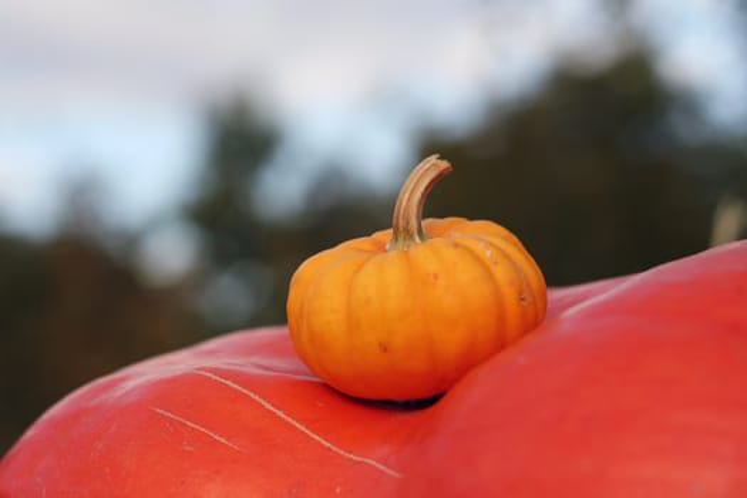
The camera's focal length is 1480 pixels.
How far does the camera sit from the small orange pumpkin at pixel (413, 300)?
44.2 centimetres
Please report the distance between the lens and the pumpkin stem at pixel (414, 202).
47.0 centimetres
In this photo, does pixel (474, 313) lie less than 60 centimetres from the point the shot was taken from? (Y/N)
Y
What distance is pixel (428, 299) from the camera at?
44.2 centimetres
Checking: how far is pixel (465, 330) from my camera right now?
44.5 centimetres
